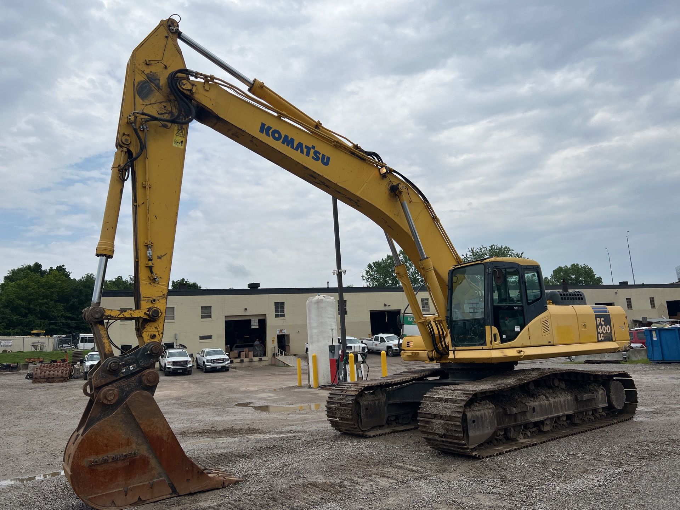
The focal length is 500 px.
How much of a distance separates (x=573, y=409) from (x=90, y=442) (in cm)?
804

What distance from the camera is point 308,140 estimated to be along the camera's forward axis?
815 cm

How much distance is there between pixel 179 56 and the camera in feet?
23.6

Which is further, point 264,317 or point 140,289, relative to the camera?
point 264,317

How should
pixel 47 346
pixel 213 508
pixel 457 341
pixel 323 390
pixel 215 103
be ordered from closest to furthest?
pixel 213 508 → pixel 215 103 → pixel 457 341 → pixel 323 390 → pixel 47 346

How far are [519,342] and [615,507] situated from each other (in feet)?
11.3

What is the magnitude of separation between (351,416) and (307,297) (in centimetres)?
3415

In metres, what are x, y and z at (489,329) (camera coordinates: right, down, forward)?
(2.47, 1.23, 8.22)

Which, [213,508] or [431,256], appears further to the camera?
[431,256]

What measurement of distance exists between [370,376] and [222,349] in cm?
1451

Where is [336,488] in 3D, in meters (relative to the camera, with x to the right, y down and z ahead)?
(-0.04, 2.80, 5.98)

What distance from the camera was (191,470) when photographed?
580cm

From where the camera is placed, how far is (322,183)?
8414 millimetres

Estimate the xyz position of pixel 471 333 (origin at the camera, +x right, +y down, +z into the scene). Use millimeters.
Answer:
(2243, 1340, 8477)

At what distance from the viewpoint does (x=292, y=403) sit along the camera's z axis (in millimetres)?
14734

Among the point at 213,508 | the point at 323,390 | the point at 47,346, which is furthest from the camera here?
the point at 47,346

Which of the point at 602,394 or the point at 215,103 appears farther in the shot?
the point at 602,394

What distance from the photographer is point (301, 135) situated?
8086 millimetres

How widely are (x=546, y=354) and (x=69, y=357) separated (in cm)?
4352

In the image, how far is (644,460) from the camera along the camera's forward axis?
682 centimetres

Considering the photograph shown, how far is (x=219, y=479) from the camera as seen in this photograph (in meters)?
6.04

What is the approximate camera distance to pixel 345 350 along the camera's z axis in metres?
18.5

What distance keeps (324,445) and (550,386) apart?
431 centimetres
